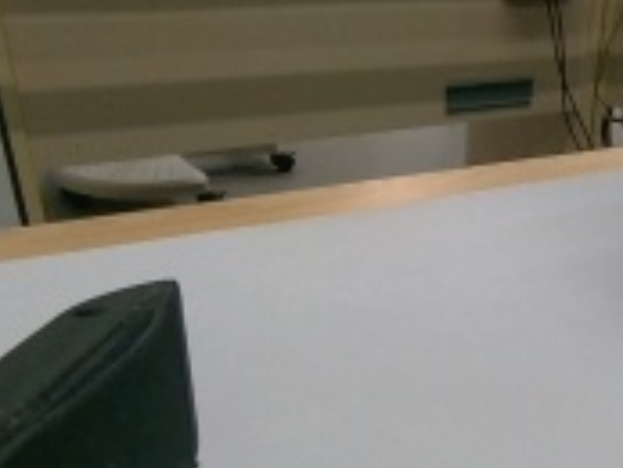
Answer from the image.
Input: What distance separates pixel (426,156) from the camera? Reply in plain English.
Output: Pixel (426,156) appears at a camera distance of 2.323 m.
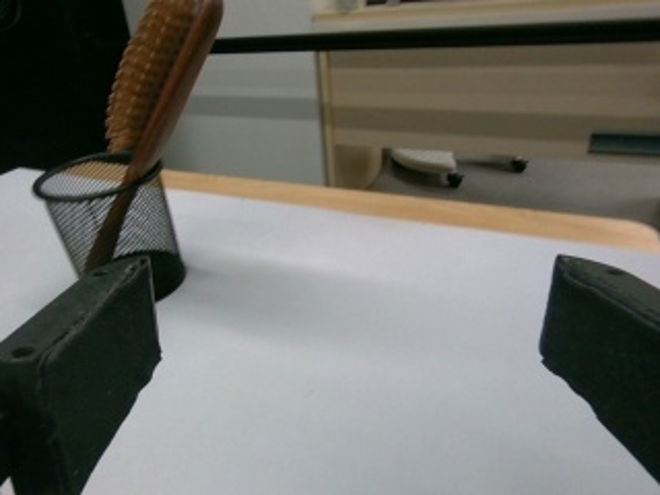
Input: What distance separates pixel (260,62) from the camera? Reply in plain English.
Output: Pixel (260,62) appears at a camera distance of 1.493 m.
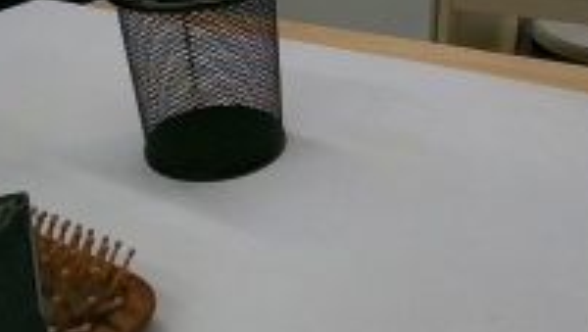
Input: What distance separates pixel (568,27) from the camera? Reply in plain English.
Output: Pixel (568,27) appears at a camera distance of 1.895 m.
